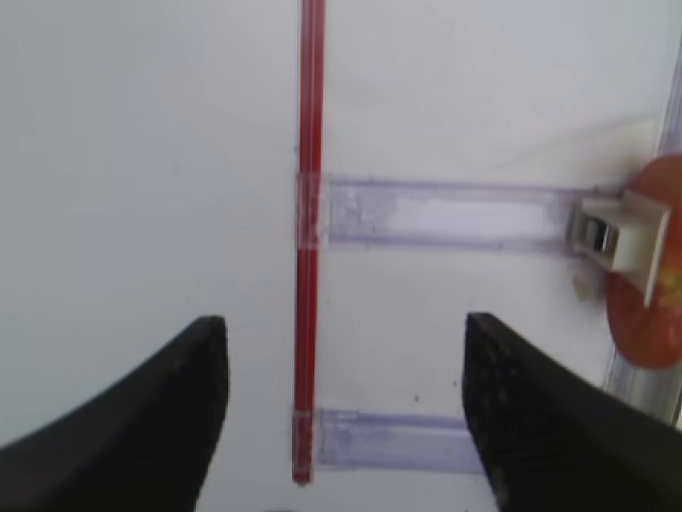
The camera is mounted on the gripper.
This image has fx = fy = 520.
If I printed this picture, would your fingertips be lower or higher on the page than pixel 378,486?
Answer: The fingertips are higher in the picture.
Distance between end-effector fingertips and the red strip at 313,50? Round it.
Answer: My estimate: 0.16 metres.
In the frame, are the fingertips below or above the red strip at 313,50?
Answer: In the frame, the fingertips are below the red strip at 313,50.
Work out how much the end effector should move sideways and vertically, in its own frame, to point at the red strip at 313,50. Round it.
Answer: Move 0.01 metres left and 0.06 metres up.
